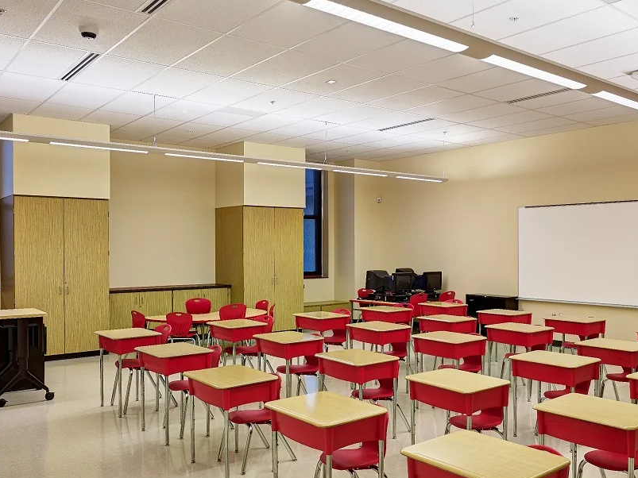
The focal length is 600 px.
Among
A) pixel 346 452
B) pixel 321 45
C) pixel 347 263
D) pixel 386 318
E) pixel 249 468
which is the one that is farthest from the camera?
pixel 347 263

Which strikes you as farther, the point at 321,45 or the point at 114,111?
the point at 114,111

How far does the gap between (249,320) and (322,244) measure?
19.7ft

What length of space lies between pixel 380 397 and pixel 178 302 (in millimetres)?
6803

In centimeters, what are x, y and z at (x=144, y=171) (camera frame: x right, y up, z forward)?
(-326, 126, 1203)

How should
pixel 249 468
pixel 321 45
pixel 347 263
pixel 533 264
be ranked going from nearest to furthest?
pixel 249 468 → pixel 321 45 → pixel 533 264 → pixel 347 263

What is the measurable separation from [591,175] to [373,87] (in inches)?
180

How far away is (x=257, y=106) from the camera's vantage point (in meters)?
8.72

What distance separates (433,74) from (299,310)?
681 centimetres

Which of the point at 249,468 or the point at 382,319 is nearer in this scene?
the point at 249,468

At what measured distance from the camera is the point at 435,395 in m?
4.51

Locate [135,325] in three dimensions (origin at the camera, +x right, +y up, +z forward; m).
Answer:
(-2.40, -1.17, 8.35)

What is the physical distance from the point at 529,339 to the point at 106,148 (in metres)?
5.97

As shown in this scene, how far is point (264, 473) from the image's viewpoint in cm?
480

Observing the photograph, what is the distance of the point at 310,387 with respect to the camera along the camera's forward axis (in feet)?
26.3

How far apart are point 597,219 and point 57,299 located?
885 centimetres

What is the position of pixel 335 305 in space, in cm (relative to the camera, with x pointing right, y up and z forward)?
(41, -151, 1360)

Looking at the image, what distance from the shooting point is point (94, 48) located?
6.34m

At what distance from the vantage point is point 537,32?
17.7 feet

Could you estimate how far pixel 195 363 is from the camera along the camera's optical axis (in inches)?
233

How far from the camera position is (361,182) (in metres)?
13.8

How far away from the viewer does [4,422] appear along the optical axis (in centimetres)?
658
